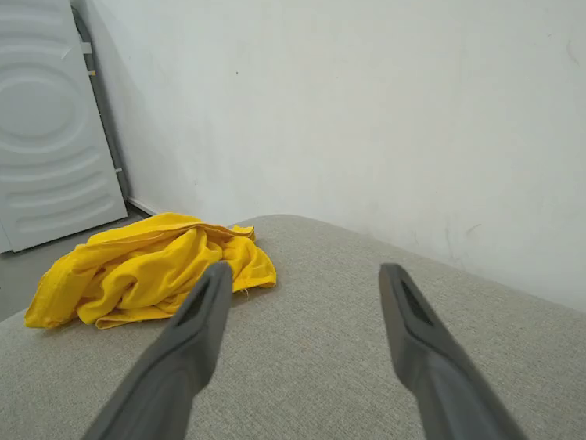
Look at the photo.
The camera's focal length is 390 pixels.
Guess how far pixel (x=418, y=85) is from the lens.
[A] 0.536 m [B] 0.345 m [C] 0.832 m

A

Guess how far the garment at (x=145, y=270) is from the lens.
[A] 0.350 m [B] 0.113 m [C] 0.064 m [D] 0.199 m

A

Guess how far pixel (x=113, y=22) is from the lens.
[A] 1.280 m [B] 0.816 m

A

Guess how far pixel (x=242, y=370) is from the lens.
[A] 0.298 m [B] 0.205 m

A

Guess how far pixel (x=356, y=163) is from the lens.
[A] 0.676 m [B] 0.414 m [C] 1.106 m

A

